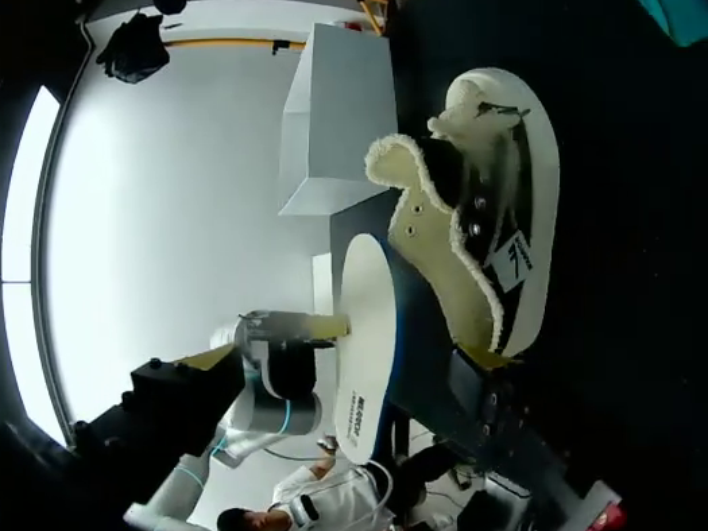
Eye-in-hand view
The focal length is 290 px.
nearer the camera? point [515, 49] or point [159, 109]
point [515, 49]
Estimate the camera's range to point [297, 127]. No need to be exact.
roughly 69 centimeters
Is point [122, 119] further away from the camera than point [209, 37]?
no
